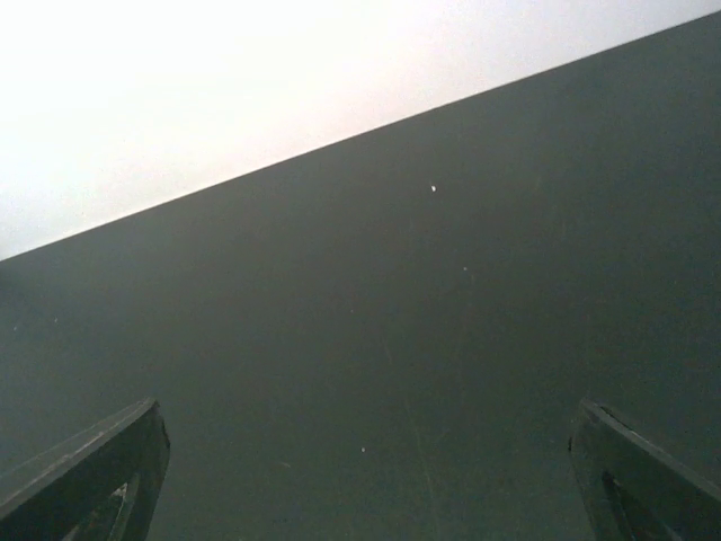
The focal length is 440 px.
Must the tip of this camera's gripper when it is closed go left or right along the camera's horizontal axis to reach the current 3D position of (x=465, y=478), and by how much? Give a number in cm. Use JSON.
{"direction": "right", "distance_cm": 6.5}

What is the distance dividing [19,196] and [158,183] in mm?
237

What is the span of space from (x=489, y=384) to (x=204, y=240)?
0.395 meters

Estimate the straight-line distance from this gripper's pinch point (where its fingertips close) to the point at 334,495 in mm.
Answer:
231

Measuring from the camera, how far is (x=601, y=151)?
1.249ft

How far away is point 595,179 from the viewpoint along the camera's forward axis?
36.4 cm

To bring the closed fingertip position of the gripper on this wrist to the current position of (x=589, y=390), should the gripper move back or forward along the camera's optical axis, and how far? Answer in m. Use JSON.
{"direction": "forward", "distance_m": 0.175}

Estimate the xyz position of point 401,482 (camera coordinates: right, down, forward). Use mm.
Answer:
(29, 136, 282)

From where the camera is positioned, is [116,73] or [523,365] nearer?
[523,365]

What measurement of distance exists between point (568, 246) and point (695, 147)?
0.132 metres

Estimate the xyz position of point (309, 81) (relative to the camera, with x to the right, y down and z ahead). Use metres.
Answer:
(-0.054, -0.219, 0.507)

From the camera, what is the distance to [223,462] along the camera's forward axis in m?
0.345

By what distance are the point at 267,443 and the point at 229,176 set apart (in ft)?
1.316

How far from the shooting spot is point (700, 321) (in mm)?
268

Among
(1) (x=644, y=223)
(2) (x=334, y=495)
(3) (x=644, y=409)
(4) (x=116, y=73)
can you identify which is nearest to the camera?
(3) (x=644, y=409)

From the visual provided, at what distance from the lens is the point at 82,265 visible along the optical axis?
2.132 feet

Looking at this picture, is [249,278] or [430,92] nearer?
[249,278]

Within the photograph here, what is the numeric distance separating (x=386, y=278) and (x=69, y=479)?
33.4 centimetres

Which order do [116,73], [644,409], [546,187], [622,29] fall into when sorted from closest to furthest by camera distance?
[644,409] < [546,187] < [622,29] < [116,73]

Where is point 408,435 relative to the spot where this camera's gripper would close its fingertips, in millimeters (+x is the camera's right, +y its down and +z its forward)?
(33, 78, 204)

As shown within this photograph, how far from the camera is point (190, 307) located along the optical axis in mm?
481

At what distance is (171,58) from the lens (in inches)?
19.47

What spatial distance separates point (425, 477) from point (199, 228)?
430 millimetres

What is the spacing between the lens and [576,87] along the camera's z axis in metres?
0.444

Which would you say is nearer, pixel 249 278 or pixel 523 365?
pixel 523 365

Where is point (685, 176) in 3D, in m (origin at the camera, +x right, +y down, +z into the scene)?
(0.251, -0.073, 0.332)

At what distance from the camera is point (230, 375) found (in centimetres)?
39.7
